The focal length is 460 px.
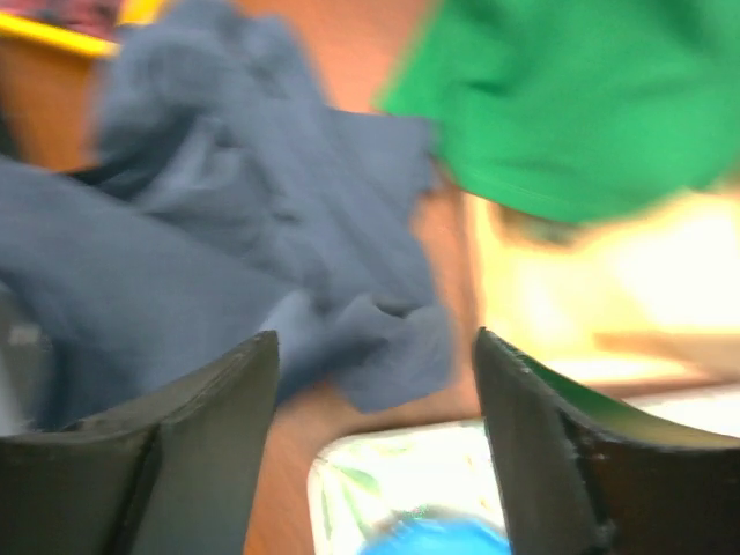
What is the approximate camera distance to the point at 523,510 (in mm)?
99

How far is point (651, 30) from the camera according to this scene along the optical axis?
286 mm

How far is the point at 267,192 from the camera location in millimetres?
411

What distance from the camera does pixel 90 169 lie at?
1.344ft

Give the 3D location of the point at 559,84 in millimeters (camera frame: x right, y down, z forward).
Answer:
(123, -136, 307)

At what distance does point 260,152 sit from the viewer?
1.342 ft

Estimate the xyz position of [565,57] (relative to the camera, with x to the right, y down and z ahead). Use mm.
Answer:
(125, -152, 301)

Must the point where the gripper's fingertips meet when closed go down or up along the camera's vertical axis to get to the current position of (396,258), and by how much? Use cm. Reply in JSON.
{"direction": "up", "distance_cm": 4.0}

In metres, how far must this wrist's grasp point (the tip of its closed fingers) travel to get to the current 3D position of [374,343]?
0.216

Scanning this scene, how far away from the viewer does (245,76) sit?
1.317 feet

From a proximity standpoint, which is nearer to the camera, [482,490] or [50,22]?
[482,490]

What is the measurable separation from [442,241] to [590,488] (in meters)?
0.338

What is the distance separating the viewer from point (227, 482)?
0.322 ft

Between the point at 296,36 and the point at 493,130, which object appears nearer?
the point at 493,130

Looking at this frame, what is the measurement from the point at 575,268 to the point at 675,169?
10.1 centimetres

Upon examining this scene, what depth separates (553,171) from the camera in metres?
0.324

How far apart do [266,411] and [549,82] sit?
0.292m

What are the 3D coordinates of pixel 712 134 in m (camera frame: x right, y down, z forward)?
(0.230, -0.103, 0.309)

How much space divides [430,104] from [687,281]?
0.838 ft

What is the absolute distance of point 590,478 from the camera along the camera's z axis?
0.067m

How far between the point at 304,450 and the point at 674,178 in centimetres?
36.4

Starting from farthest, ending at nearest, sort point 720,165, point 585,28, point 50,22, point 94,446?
point 50,22
point 720,165
point 585,28
point 94,446

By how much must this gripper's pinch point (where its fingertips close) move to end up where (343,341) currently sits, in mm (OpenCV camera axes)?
(-26, 27, 206)

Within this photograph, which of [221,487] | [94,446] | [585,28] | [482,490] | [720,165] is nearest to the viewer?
[94,446]

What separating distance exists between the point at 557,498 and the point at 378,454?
1.072 ft

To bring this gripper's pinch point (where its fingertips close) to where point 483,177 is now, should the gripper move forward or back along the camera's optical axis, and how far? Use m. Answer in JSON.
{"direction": "forward", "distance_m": 0.189}

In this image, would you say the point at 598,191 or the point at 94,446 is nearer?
the point at 94,446
